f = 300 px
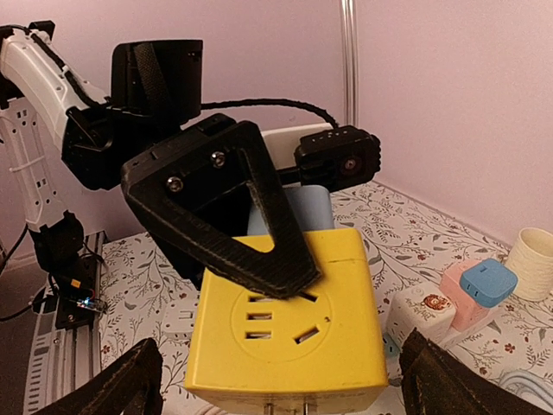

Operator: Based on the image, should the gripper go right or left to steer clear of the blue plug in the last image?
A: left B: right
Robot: A
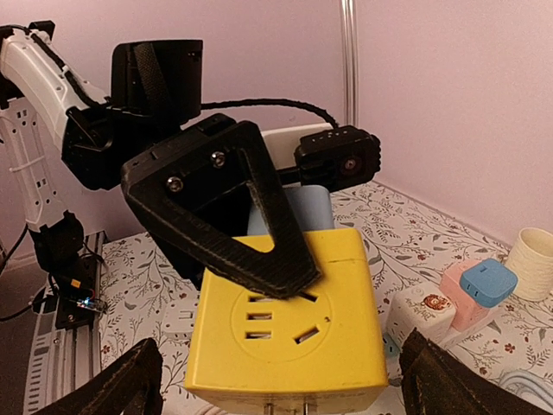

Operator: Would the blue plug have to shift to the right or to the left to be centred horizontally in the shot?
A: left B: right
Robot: A
